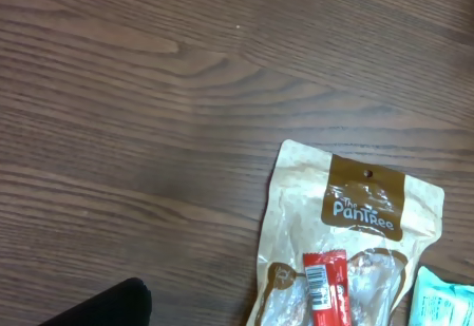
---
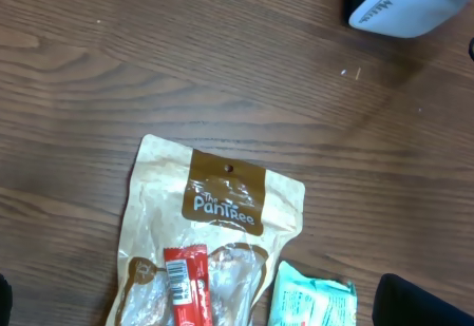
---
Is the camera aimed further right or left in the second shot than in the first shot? right
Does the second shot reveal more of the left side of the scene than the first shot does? no
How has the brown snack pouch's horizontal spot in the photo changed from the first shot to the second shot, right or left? left
